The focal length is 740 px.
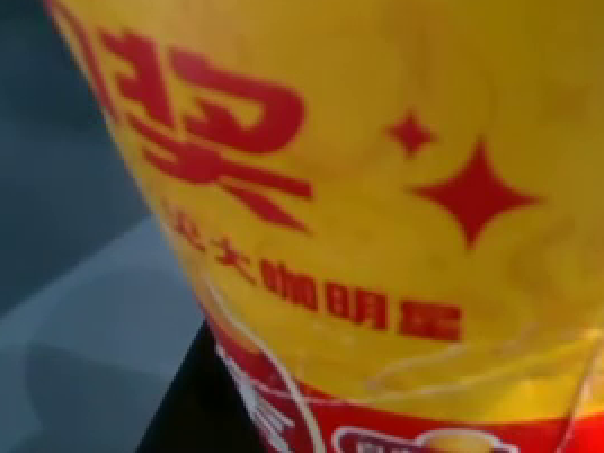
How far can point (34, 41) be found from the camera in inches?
15.08

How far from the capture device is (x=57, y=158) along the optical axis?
0.338 meters

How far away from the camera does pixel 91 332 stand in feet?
0.937

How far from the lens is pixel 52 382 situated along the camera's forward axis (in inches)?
10.65
